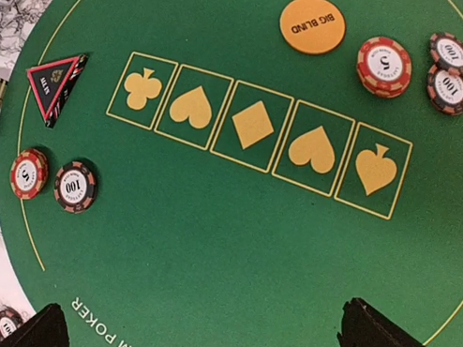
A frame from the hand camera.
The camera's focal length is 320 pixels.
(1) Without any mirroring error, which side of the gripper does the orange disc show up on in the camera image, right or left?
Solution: Right.
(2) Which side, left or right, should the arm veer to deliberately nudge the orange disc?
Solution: Right.
